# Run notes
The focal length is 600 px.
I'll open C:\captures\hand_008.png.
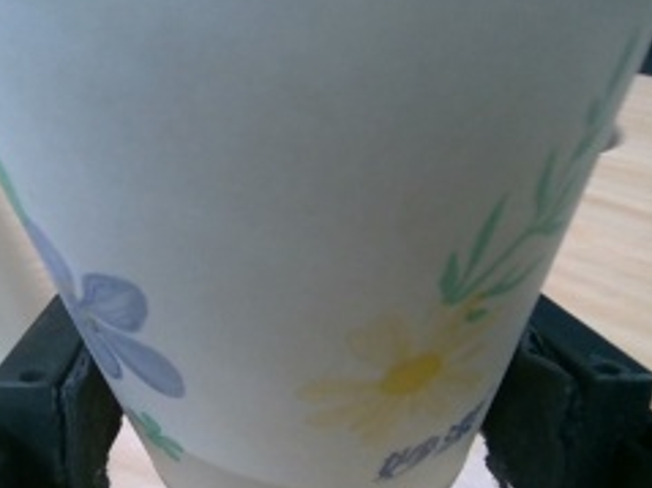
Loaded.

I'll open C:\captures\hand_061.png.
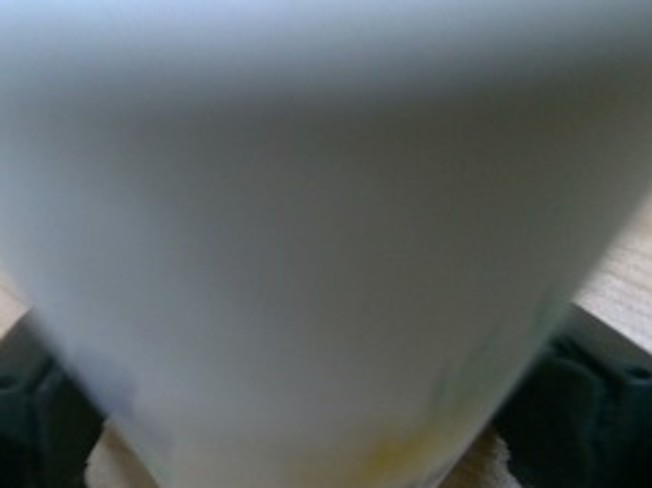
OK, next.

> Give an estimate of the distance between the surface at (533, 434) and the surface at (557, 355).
about 0.011 metres
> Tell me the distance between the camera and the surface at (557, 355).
about 0.079 metres
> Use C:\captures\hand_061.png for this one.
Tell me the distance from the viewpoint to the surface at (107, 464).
about 0.091 metres
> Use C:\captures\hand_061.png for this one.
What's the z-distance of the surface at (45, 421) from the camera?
about 0.062 metres
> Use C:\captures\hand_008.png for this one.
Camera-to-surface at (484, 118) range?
about 0.041 metres
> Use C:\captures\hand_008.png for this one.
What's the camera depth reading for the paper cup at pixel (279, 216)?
about 0.043 metres
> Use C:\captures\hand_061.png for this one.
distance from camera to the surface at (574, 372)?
about 0.075 metres
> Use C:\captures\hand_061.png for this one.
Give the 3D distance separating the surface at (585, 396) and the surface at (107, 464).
about 0.070 metres
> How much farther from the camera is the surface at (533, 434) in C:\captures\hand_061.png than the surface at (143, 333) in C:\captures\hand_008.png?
0.027 metres
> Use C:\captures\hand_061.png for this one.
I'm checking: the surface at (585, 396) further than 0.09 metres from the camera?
no
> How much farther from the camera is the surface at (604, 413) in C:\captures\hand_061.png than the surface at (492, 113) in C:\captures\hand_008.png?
0.031 metres
